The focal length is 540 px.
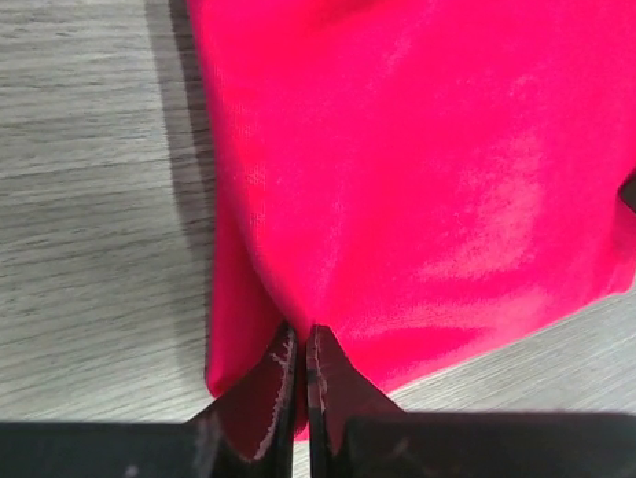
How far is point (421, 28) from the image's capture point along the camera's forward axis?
153mm

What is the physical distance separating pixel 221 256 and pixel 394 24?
0.08 meters

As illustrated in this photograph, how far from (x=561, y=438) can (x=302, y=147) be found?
120mm

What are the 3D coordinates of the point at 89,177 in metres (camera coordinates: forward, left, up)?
(0.125, 0.053, 0.014)

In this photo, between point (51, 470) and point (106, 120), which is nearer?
point (51, 470)

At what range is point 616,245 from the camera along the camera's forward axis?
23.7 cm

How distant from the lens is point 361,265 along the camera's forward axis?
0.548 feet

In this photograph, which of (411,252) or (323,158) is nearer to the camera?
(323,158)

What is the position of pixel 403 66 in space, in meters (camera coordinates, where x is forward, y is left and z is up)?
(0.155, -0.024, 0.049)

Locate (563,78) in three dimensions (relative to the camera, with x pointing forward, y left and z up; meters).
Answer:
(0.189, -0.085, 0.055)

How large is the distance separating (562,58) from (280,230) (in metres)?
0.12

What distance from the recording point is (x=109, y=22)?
0.12 meters

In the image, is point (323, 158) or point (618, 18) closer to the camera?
point (323, 158)

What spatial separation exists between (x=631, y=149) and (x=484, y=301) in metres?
0.09

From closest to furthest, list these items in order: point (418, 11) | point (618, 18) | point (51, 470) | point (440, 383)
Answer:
point (51, 470) → point (418, 11) → point (618, 18) → point (440, 383)

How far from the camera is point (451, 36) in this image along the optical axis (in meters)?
0.16

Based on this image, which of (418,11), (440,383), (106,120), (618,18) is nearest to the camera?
(106,120)

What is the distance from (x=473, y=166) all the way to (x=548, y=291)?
0.251 feet

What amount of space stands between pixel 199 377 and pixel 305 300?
3.9 centimetres

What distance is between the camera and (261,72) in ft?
0.44

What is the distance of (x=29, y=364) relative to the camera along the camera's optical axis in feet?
0.43

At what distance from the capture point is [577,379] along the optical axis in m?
0.29

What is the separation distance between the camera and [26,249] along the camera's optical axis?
123 mm
